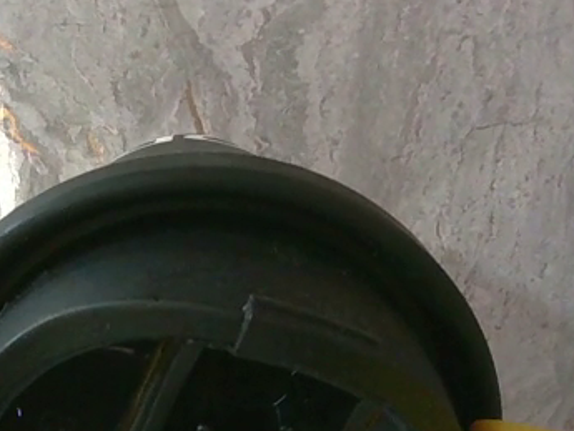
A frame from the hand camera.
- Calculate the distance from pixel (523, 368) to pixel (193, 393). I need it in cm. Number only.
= 18.0
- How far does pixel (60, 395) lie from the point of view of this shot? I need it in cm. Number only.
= 7.6
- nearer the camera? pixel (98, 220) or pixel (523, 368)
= pixel (98, 220)
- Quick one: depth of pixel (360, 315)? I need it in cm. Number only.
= 7.7
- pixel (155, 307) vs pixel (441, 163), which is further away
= pixel (441, 163)
